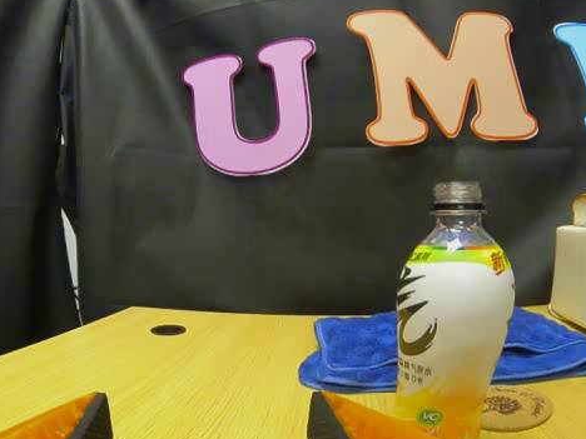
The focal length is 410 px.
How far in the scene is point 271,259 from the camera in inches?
33.03

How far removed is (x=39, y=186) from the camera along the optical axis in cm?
72.7

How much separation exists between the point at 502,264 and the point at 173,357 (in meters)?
0.416

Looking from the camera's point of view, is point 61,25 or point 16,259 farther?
point 61,25

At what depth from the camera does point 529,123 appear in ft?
2.461

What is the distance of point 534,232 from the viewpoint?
75.8 cm

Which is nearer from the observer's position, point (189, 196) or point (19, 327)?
point (19, 327)

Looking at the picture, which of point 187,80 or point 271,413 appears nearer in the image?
point 271,413

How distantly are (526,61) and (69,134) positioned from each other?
1092 mm

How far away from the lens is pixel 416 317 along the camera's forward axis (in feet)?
0.623

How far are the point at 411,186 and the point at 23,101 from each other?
33.92 inches

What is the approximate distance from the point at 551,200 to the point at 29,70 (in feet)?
4.011

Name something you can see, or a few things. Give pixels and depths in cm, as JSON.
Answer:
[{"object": "coaster", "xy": [516, 410], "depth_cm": 27.1}, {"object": "bottle", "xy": [453, 330], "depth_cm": 17.8}]

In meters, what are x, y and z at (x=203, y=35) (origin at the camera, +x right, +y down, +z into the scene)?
(-0.205, -0.527, 0.892)

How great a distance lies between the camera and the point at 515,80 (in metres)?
0.749

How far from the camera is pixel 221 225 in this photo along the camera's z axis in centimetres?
85.7

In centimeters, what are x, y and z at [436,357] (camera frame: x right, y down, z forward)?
(7.5, 7.7, 18.3)

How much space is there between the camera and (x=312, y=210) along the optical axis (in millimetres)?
827
